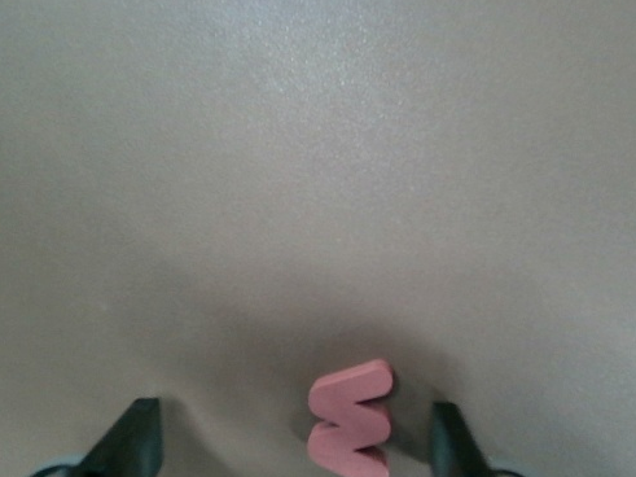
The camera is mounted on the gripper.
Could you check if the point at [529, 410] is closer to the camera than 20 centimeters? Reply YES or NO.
YES.

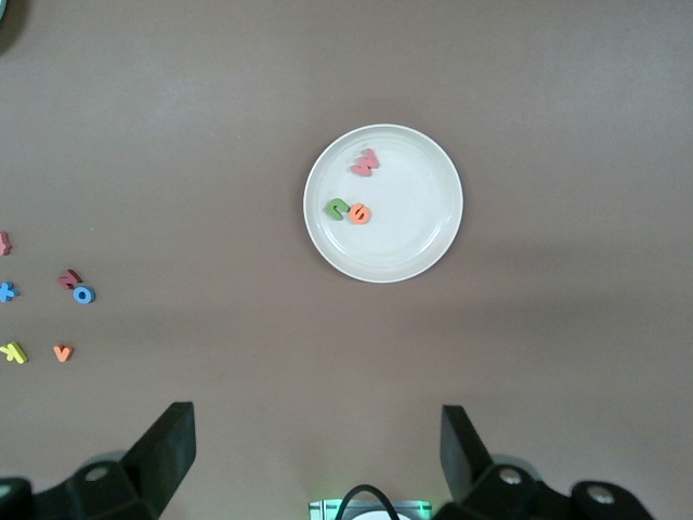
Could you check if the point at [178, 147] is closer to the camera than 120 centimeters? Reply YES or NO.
YES.

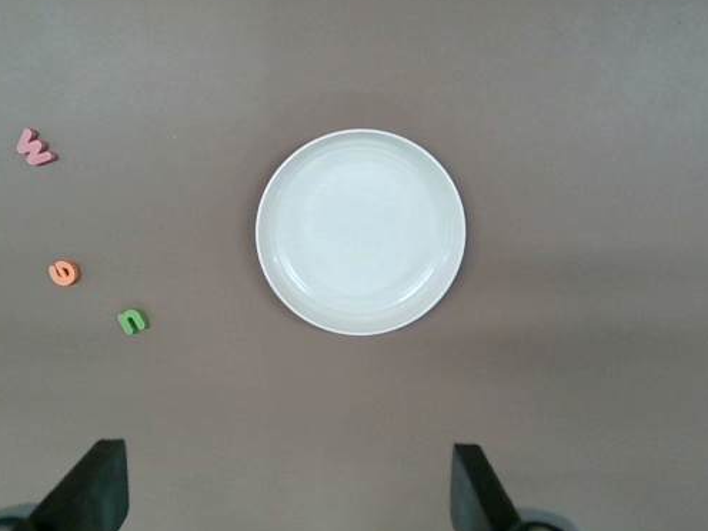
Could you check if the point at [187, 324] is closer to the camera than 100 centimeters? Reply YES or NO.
YES.

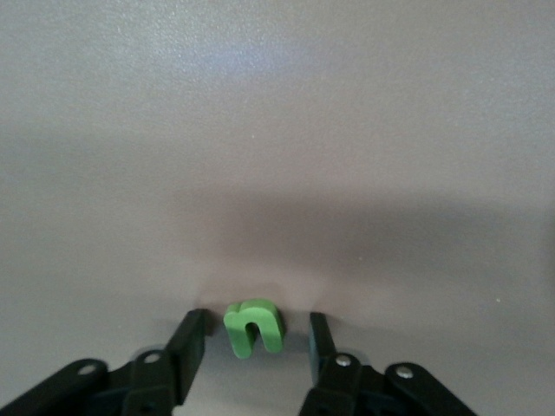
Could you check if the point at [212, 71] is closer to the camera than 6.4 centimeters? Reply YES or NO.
NO.

